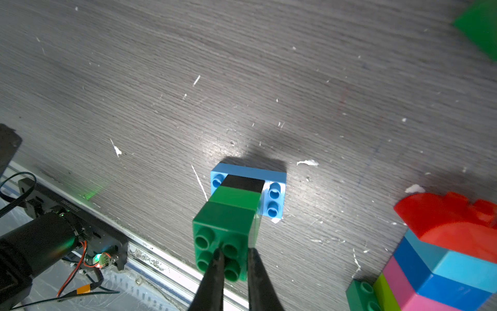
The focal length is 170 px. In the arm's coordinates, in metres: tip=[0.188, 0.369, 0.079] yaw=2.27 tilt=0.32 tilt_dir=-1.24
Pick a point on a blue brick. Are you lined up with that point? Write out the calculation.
Blue brick: at (275, 178)
Going straight down, the gripper lands at: (240, 256)
Offset right in the image ≈ 0.011 m
Offset up in the image ≈ 0.017 m
Image right, in the arm's axes = (cos(yaw), sin(yaw)) = (cos(2.27), sin(2.27)) = (-0.644, 0.765)
Image up, in the arm's axes = (-sin(yaw), cos(yaw)) = (-0.765, -0.644)
Move = offset right · image right + offset up · image up = 0.011 · (-0.644, 0.765) + 0.017 · (-0.765, -0.644) = (-0.020, -0.003) m
New position = tip + move = (0.188, 0.369) + (-0.020, -0.003) = (0.168, 0.366) m
Length of the move = √((-0.020)² + (-0.003)²) = 0.02022 m
Lined up (within 0.02 m)? 0.02022 ≥ 0.02, so no
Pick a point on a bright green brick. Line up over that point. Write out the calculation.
Bright green brick: at (244, 199)
Going straight down, the gripper lands at: (240, 256)
Offset right in the image ≈ -0.005 m, after correcting for the viewing angle (in raw pixels, the point is right of the landing spot)
Offset up in the image ≈ 0.017 m
Image right, in the arm's axes = (cos(yaw), sin(yaw)) = (cos(2.27), sin(2.27)) = (-0.644, 0.765)
Image up, in the arm's axes = (-sin(yaw), cos(yaw)) = (-0.765, -0.644)
Move = offset right · image right + offset up · image up = -0.005 · (-0.644, 0.765) + 0.017 · (-0.765, -0.644) = (-0.010, -0.015) m
New position = tip + move = (0.188, 0.369) + (-0.010, -0.015) = (0.178, 0.354) m
Length of the move = √((-0.010)² + (-0.015)²) = 0.018 m
Lined up before moving (within 0.02 m)? 0.018 < 0.02, so yes
